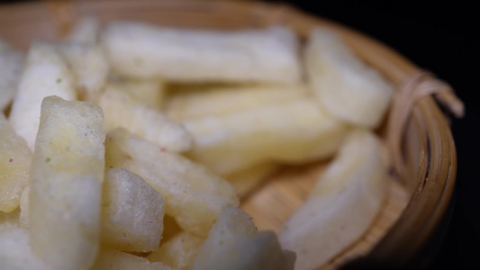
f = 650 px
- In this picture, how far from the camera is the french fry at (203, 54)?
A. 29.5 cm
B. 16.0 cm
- B
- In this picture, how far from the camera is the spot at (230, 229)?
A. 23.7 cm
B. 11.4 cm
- B
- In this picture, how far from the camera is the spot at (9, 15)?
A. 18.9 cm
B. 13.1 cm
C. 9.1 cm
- A
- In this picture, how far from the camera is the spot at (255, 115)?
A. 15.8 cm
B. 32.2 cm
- A
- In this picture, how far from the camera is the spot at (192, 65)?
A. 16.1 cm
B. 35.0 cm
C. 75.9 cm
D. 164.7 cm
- A
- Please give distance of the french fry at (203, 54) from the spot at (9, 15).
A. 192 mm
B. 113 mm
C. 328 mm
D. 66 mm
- D
